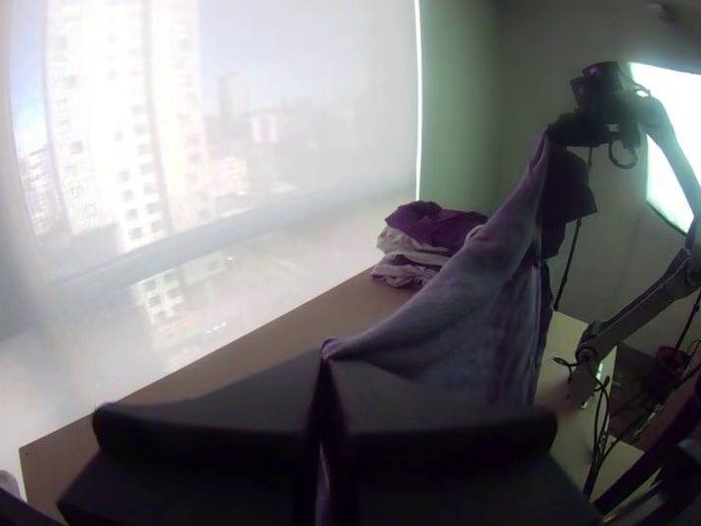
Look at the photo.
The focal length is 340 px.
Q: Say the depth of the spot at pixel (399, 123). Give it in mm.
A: Roughly 1126 mm
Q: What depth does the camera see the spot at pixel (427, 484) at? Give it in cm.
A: Roughly 3.7 cm
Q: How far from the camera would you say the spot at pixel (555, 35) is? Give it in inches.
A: Roughly 51.1 in
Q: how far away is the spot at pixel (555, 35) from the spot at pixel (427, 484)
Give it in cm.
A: Roughly 214.5 cm
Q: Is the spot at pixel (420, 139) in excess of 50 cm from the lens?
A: Yes
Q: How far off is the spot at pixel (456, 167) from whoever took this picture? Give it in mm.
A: Roughly 1491 mm
